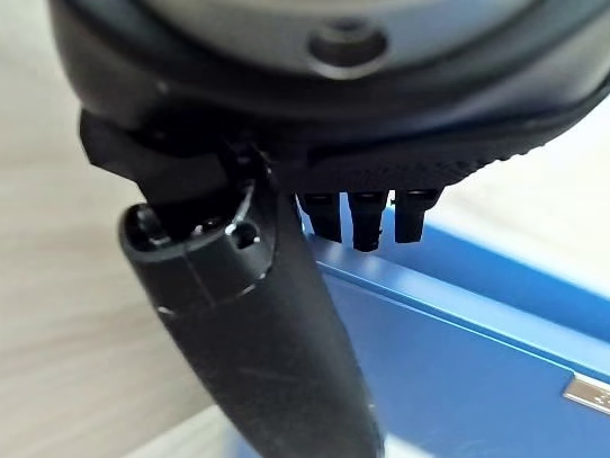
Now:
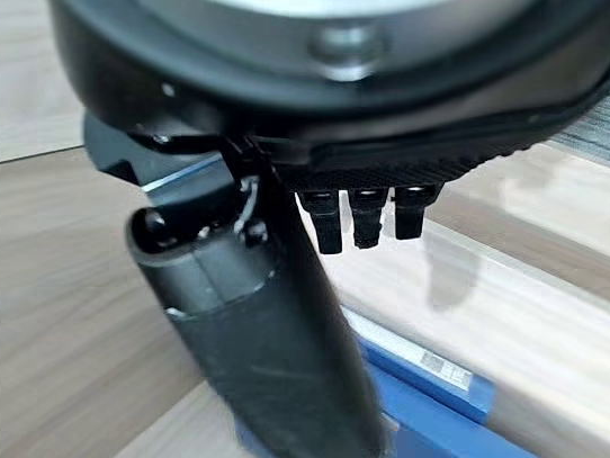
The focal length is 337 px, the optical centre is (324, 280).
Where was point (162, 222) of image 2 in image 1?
on the gripper
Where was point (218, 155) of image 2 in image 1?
on the gripper
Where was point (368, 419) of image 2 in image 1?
on the gripper
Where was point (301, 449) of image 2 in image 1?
on the gripper
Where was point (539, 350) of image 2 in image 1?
out of view
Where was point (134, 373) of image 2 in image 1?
hidden
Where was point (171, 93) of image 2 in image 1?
on the gripper
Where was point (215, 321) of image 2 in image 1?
on the gripper
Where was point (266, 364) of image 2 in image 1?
on the gripper
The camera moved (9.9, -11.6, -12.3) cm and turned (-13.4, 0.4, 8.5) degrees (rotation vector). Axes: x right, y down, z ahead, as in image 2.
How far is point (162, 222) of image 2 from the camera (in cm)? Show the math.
Same point in image 1: it moves with the camera, so can't triangulate
Depth ≈ 6.0 cm
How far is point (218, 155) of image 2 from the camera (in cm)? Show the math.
Same point in image 1: it moves with the camera, so can't triangulate
Depth ≈ 5.5 cm
